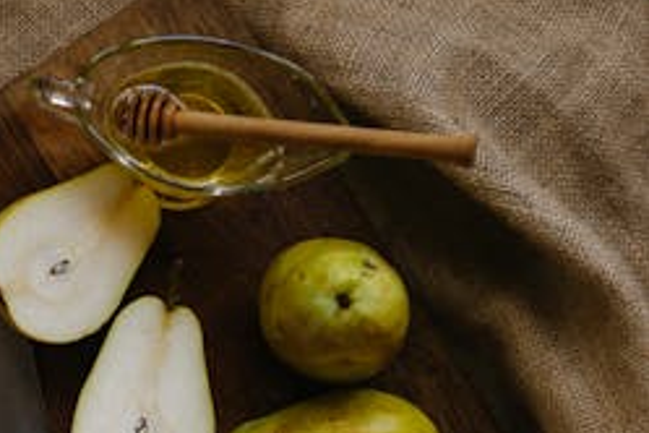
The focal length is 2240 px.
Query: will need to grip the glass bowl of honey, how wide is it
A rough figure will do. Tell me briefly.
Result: Around 8 cm across.
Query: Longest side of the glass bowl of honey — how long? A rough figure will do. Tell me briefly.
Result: Estimated 16 cm.
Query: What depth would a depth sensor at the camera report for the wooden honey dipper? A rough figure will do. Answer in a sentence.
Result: Its depth is about 103 cm.
